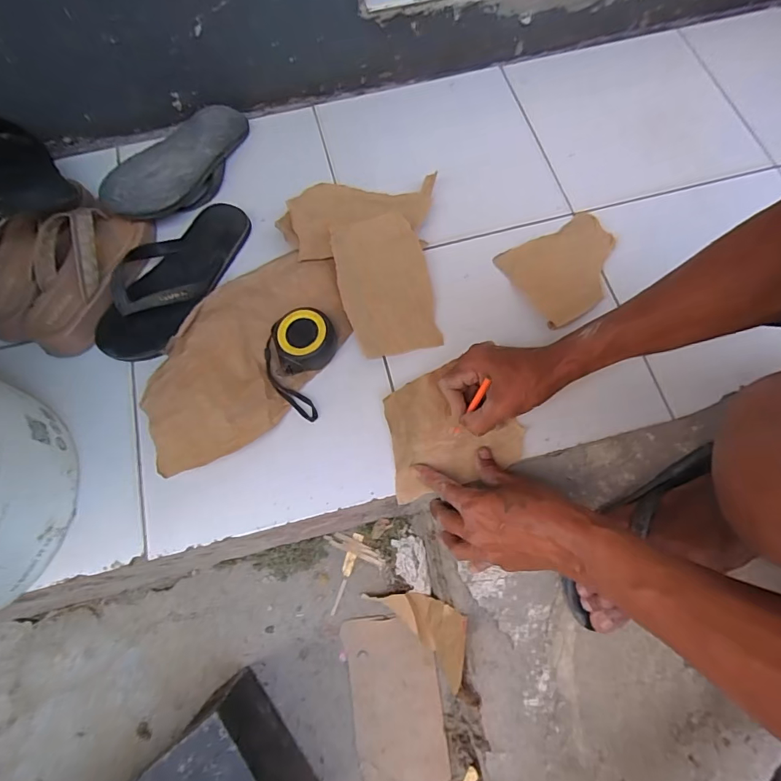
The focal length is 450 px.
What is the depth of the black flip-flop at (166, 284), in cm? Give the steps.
Edge pixels: (225, 203), (105, 355)
Physical span ≈ 24.3 cm
Apparent span = √((225 - 105)² + (355 - 203)²) = 194 px
Distance = focal length · physical span / apparent span = 450 · 24.3 / 194 = 56.4 cm
